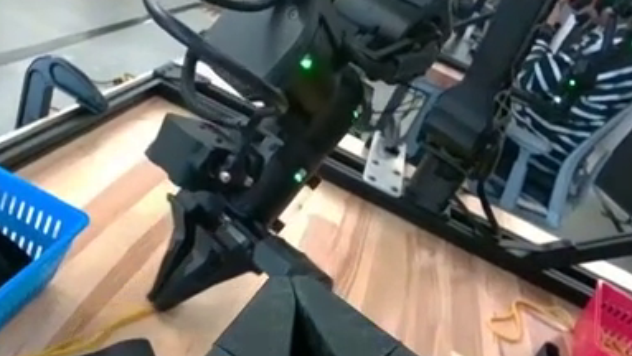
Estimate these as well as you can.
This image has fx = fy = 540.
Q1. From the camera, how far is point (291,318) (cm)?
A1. 8.3 cm

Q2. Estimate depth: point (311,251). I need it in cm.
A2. 52.3 cm

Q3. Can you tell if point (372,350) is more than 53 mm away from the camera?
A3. yes

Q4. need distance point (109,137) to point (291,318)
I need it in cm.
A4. 50.8 cm

